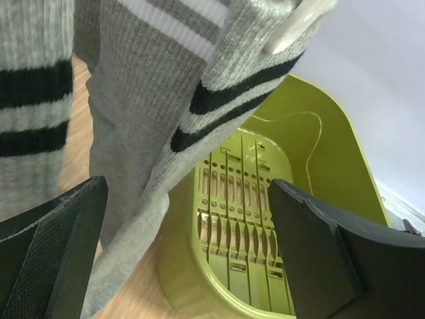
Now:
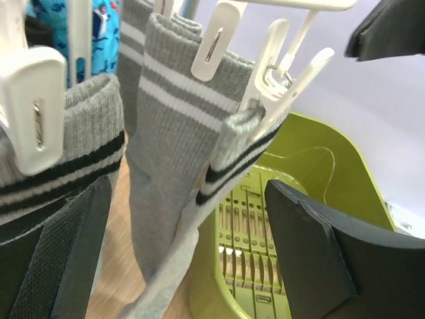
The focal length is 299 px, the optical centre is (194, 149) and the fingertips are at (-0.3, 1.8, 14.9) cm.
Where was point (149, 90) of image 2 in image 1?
out of view
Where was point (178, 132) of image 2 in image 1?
[154, 60]
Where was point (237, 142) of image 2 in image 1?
[252, 37]
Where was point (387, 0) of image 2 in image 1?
out of view
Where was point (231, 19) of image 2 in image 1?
out of view
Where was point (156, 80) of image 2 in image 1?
out of view
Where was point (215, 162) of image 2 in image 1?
[213, 71]
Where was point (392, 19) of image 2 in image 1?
out of view
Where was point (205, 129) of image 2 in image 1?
[191, 57]
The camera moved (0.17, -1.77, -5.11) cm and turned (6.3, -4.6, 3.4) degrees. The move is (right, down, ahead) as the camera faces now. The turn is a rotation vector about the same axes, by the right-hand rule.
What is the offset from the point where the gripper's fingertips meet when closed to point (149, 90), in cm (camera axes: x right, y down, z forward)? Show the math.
In image 1: out of view, so can't triangulate
Depth ~ 21.5 cm
Right of the camera = (x - centre x) * depth / focal length = (149 - 194) * 21.5 / 299 = -3.2 cm
Down from the camera = (y - centre y) * depth / focal length = (90 - 149) * 21.5 / 299 = -4.2 cm
Offset = (right, down, depth) - fingertips = (-3.2, -4.2, 21.5) - (-0.3, 1.8, 14.9) = (-2.9, -6.0, 6.6) cm
Between the fingers? no
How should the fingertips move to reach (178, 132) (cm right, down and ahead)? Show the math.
In image 1: (154, 60)
Lens distortion: small
Without the rotation = (154, 60) rotated by (-6.3, 4.6, -3.4) degrees = (175, 97)
Shift in y = 97 - 132 = -35 px
Pixels from centre = 97 - 149 = -52 px
Depth = (focal length * move down - pixels from centre * move ahead) / shift = (299 * (-1.77) - (-52) * (-5.11)) / (-35) = (-529.23 - 265.72) / (-35) = -794.95 / (-35) = 22.7 cm
Right of the camera = (x - centre x) * depth / focal length = (178 - 194) * 22.7 / 299 = -1.2 cm
Down from the camera = (y - centre y) * depth / focal length = (132 - 149) * 22.7 / 299 = -1.3 cm
Offset = (right, down, depth) - fingertips = (-1.2, -1.3, 22.7) - (-0.3, 1.8, 14.9) = (-0.9, -3.1, 7.8) cm
Between the fingers? no
